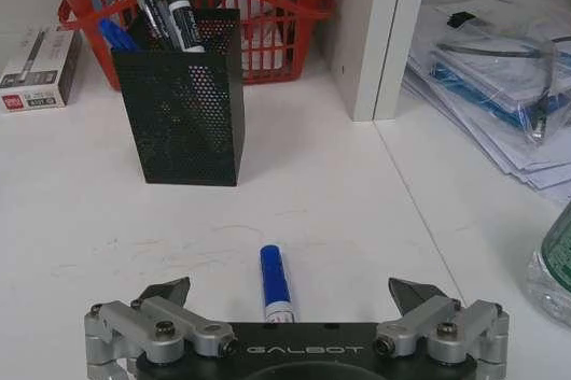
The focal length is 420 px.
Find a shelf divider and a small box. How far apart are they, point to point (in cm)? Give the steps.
Shelf divider: pixel (389, 15), depth ≈ 32.0 cm
Small box: pixel (36, 68), depth ≈ 41.3 cm
Gap across the image ≈ 32.2 cm
Depth gap = 41.3 − 32.0 = 9.3 cm
Distance = √(gap across the image² + depth gap²) = √(32.2² + 9.3²) = 33.5 cm
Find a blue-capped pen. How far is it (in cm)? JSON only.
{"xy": [275, 281], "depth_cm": 25.0}
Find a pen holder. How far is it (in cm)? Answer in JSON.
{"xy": [186, 95], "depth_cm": 27.0}
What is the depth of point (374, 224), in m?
0.299
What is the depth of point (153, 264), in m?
0.274
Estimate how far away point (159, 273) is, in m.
0.268
